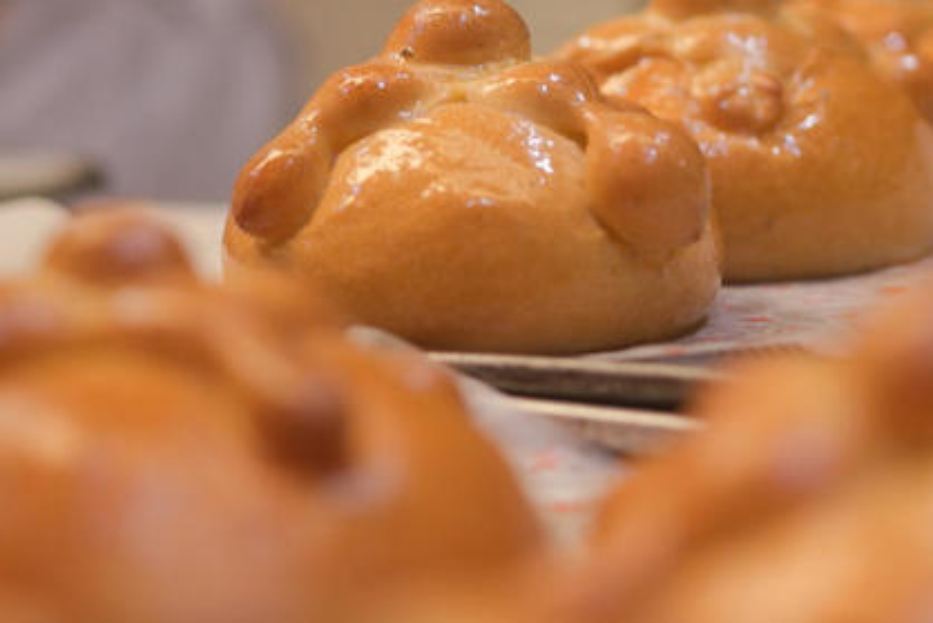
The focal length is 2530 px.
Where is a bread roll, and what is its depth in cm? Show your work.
Location: (481, 197)
Opposite edges: (262, 152), (713, 242)
Span in the image = √((713 - 262)² + (242 - 152)²) = 460 px
Real span ≈ 13.5 cm
Depth = focal length · real span / span in the image = 2530 · 13.5 / 460 = 74.2 cm
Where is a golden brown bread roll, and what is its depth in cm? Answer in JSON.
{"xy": [887, 416], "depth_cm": 38.7}
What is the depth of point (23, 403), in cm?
39.8
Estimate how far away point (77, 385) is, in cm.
40.0
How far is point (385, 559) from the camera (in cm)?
39.8
